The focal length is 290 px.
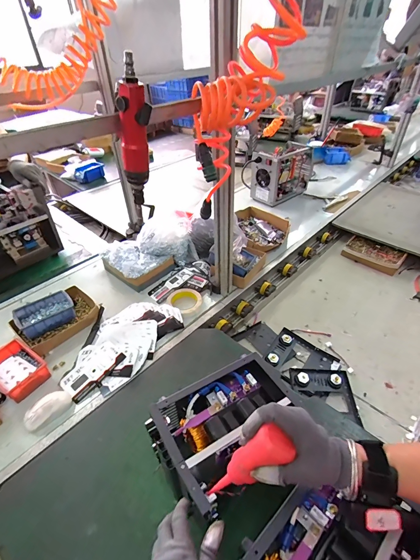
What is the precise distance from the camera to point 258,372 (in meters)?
0.56

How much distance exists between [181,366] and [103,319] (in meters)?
0.29

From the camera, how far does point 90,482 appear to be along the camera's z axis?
53.5 cm

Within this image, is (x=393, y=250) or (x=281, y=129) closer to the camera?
(x=393, y=250)

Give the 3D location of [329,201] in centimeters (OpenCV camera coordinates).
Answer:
(57.8, -37.7, 142.1)

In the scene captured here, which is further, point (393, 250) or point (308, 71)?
point (393, 250)

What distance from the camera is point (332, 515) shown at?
401mm

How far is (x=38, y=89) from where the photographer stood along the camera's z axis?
2.282 feet

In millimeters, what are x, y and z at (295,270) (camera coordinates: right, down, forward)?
(312, -33, 1077)

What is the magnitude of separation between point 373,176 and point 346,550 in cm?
192.8

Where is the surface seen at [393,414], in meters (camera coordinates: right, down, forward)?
(0.448, 0.328, 0.718)

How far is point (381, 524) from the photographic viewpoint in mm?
339

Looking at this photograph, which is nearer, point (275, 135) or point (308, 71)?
point (308, 71)

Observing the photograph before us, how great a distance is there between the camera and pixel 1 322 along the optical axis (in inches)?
35.29

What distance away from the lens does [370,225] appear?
1.25 metres

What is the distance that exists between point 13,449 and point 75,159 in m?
1.71

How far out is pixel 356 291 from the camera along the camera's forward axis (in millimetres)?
1069

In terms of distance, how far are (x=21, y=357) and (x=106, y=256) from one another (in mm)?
398

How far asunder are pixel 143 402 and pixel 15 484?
25.7cm

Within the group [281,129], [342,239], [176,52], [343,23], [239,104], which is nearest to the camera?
[239,104]

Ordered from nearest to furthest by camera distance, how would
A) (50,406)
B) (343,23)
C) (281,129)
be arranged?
1. (50,406)
2. (343,23)
3. (281,129)

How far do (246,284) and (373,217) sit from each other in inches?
30.21

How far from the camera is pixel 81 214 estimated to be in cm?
142.2
